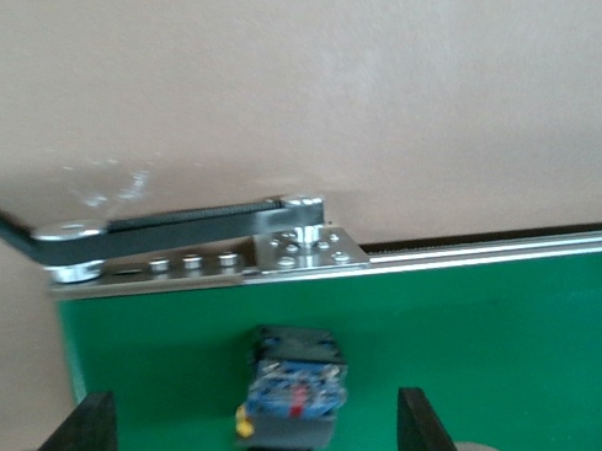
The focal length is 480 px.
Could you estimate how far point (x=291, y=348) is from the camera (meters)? Estimated at 0.198 m.
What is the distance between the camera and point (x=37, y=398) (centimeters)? It's roughly 26.9 cm from the lens.
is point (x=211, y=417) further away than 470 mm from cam no
